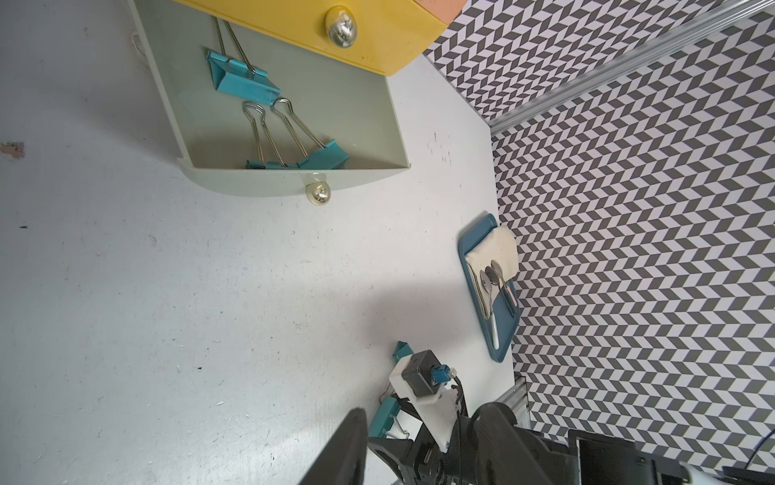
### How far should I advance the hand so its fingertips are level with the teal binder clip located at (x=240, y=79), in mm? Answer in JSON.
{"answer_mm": 229}

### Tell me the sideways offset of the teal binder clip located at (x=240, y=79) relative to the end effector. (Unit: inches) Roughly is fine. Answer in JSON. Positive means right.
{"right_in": -6}

